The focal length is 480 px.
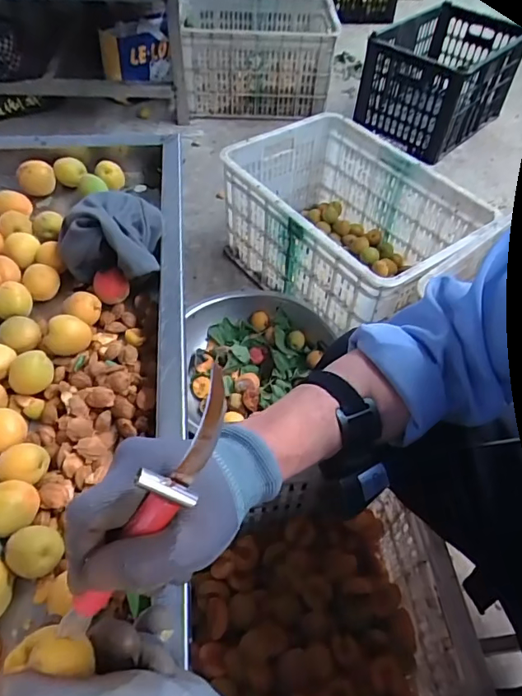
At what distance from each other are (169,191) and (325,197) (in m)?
0.714

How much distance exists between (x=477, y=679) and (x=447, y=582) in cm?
9.0

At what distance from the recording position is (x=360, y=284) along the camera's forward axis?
859 mm

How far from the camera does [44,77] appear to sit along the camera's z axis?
1543mm

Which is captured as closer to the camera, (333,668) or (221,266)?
(333,668)

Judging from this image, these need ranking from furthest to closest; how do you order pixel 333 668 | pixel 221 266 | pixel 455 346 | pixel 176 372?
pixel 221 266, pixel 333 668, pixel 176 372, pixel 455 346

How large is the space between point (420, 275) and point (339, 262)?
14.4 centimetres

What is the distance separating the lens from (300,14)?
1.562 metres

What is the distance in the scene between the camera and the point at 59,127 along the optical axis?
1.775 metres

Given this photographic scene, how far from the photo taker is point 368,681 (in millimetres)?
597

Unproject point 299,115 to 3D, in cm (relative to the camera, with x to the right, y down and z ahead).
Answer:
(12.9, -78.1, 161.1)

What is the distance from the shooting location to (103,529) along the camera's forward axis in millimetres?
254

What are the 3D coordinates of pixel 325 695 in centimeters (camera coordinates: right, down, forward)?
(7.8, 42.1, 58.1)

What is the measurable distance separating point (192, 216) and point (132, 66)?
0.735m

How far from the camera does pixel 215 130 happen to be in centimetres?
160.1

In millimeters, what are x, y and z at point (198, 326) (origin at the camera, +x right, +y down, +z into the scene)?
(-134, -46, 1020)

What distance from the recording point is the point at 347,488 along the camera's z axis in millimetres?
362

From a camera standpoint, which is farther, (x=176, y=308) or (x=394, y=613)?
(x=394, y=613)

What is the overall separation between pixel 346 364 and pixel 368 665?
0.451 metres

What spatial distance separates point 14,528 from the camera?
1.328 feet

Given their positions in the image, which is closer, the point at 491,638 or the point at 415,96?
the point at 491,638

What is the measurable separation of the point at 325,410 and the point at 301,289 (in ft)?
2.331

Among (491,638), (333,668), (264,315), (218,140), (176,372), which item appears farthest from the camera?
(218,140)
